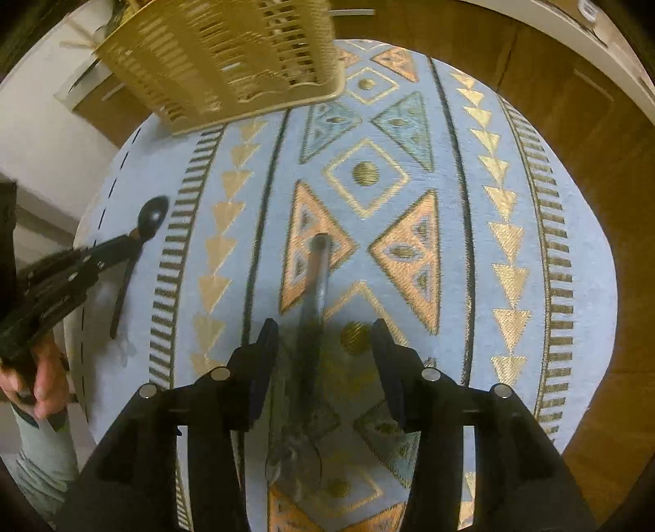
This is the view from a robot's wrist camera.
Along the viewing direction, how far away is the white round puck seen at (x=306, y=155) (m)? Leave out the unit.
not in frame

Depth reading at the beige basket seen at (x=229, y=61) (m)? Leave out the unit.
0.130

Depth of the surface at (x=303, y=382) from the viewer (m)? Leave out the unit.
0.133

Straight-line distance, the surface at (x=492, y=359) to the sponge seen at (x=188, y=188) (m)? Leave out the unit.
not in frame

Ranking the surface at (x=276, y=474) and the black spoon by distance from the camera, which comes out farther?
black spoon

